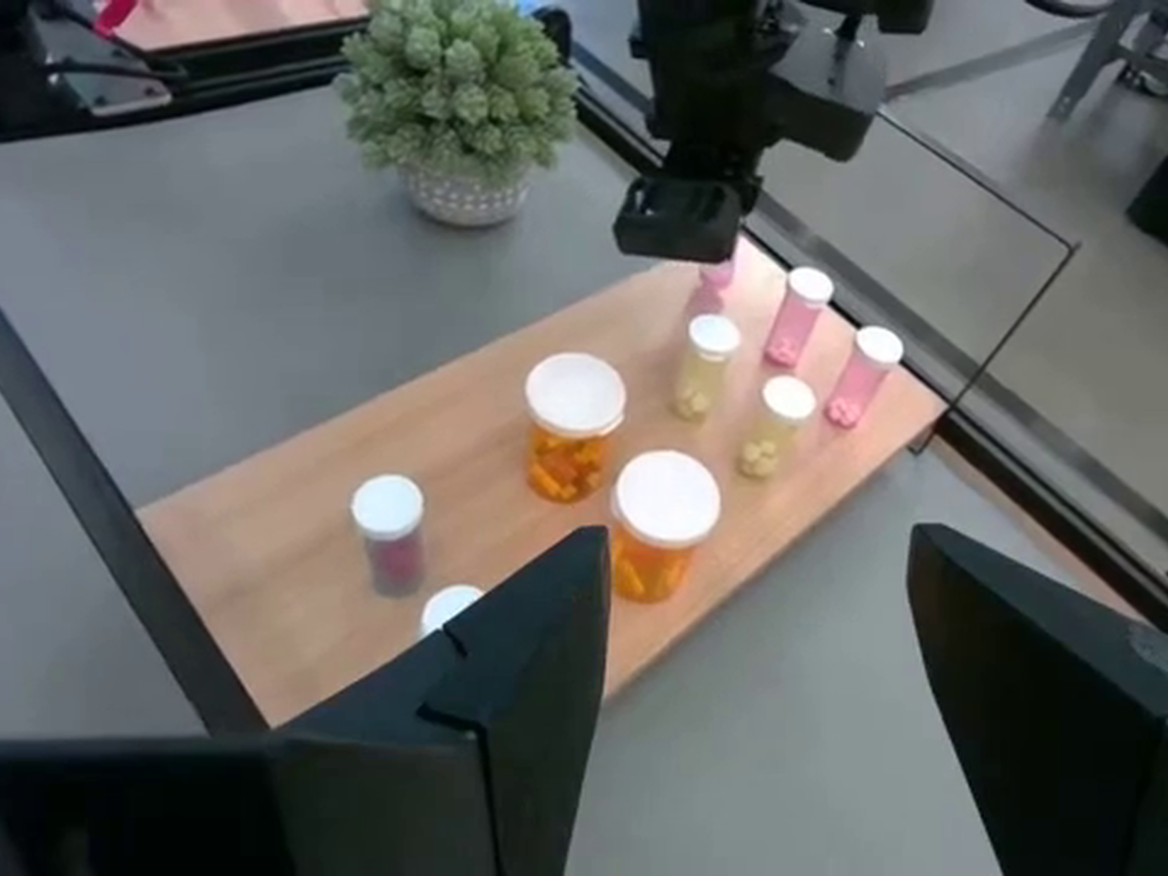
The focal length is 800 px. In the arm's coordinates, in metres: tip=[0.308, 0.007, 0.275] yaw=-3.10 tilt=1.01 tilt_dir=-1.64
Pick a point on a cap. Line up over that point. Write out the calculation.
Cap: pixel (667, 490)
Spot straight below the gripper: below the image
Gap right in the image ≈ 0.008 m
Gap up in the image ≈ 0.134 m
Image right, in the arm's axes = (cos(yaw), sin(yaw)) = (cos(-3.10), sin(-3.10)) = (-0.999, -0.042)
Image up, in the arm's axes = (-sin(yaw), cos(yaw)) = (0.042, -0.999)
Move = gap right × image right + gap up × image up = 0.008 × (-0.999, -0.042) + 0.134 × (0.042, -0.999) = (-0.002, -0.134) m
New position = tip + move = (0.308, 0.007) + (-0.002, -0.134) = (0.306, -0.127) m
Length of the move = √((-0.002)² + (-0.134)²) = 0.134 m
Lined up before the move (within 0.02 m)? 0.134 ≥ 0.02, so no
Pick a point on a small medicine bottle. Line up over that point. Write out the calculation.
Small medicine bottle: pixel (575, 392)
Spot straight below the gripper: below the image
Gap right in the image ≈ -0.036 m
Gap up in the image ≈ 0.179 m
Image right, in the arm's axes = (cos(yaw), sin(yaw)) = (cos(-3.10), sin(-3.10)) = (-0.999, -0.042)
Image up, in the arm's axes = (-sin(yaw), cos(yaw)) = (0.042, -0.999)
Move = gap right × image right + gap up × image up = -0.036 × (-0.999, -0.042) + 0.179 × (0.042, -0.999) = (0.043, -0.177) m
New position = tip + move = (0.308, 0.007) + (0.043, -0.177) = (0.351, -0.170) m
Length of the move = √(0.043² + (-0.177)²) = 0.182 m
Lined up before the move (within 0.02 m)? 0.182 ≥ 0.02, so no
